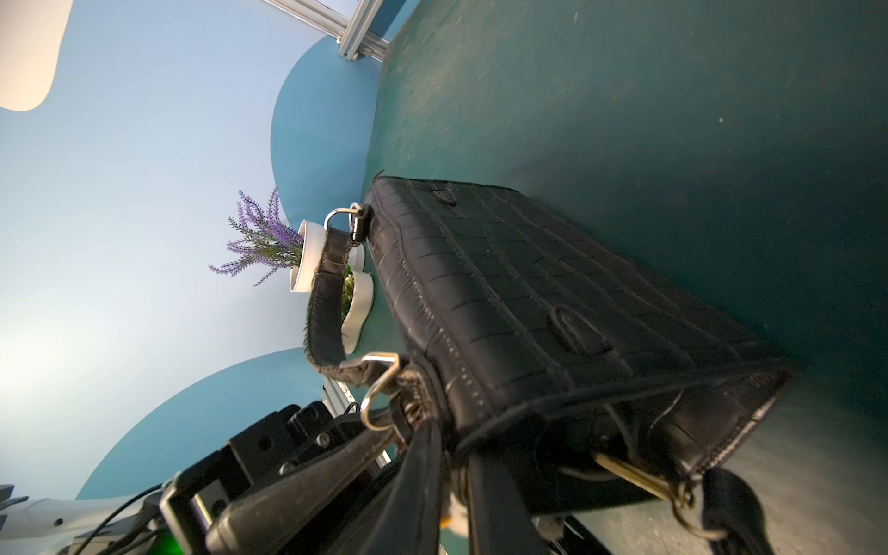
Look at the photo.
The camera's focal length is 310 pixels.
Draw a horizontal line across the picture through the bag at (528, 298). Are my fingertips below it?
yes

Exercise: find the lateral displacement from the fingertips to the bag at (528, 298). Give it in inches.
right 1.3

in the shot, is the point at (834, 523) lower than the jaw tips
yes

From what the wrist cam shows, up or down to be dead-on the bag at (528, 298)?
up

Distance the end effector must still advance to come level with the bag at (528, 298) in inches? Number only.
1.7

